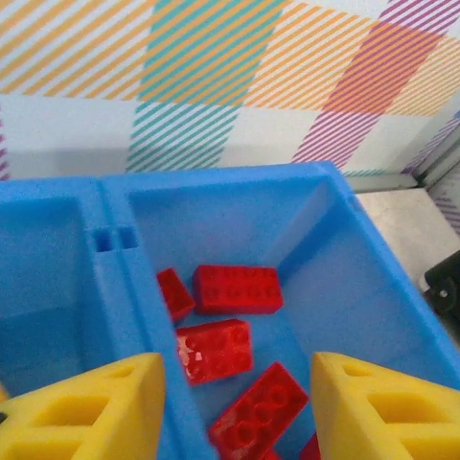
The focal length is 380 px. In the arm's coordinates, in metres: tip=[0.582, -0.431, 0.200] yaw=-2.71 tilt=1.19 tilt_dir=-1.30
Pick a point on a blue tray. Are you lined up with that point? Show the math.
Blue tray: at (345, 241)
Spot straight below the gripper: (182, 422)
Gap right in the image ≈ 0.099 m
Gap up in the image ≈ 0.117 m
Image right, in the arm's axes = (cos(yaw), sin(yaw)) = (cos(-2.71), sin(-2.71)) = (-0.908, -0.418)
Image up, in the arm's axes = (-sin(yaw), cos(yaw)) = (0.418, -0.908)
Move = gap right · image right + gap up · image up = 0.099 · (-0.908, -0.418) + 0.117 · (0.418, -0.908) = (-0.041, -0.148) m
Goal = tip + move = (0.582, -0.431) + (-0.041, -0.148) = (0.541, -0.579) m
Length of the move = √((-0.041)² + (-0.148)²) = 0.154 m
Lined up (within 0.02 m)? 0.154 ≥ 0.02, so no
